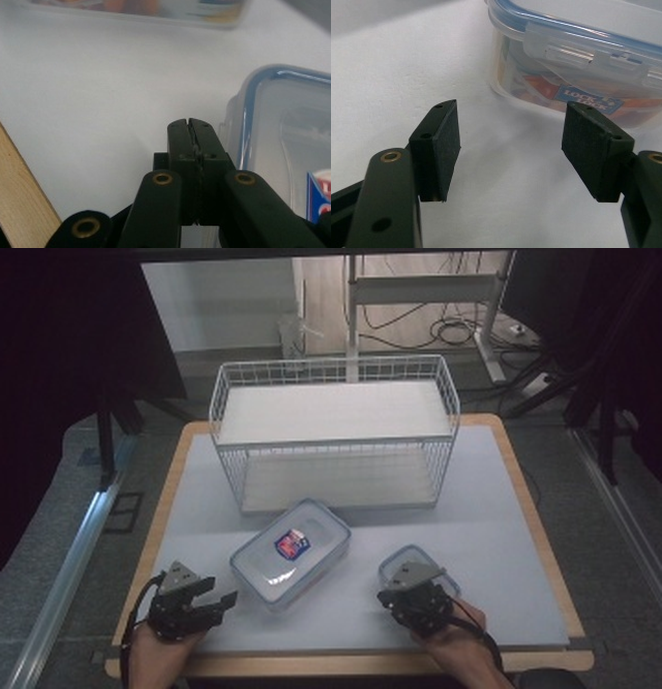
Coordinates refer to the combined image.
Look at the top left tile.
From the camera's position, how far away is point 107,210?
5.16 inches

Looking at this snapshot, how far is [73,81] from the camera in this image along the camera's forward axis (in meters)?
0.16

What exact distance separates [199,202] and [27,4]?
20.3cm

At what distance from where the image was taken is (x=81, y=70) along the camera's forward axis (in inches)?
6.55

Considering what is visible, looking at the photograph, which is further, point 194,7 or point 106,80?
point 194,7

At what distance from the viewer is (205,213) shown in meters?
0.08

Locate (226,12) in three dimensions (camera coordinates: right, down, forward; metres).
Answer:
(0.049, -0.089, 0.194)

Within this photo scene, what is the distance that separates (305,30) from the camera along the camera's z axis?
189mm

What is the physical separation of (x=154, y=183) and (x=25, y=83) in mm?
136

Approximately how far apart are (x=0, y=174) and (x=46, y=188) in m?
0.03

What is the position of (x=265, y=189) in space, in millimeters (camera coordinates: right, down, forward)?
(28, 18, 66)

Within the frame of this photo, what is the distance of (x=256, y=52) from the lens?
0.586ft

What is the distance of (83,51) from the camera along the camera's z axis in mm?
173

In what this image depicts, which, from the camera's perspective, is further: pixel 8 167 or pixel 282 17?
pixel 282 17

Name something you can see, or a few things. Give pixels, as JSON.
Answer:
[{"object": "blue-rimmed lid", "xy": [320, 153]}]

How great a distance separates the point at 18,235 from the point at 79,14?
6.14 inches

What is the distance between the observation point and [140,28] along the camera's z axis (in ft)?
0.60

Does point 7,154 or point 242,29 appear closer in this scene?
point 7,154
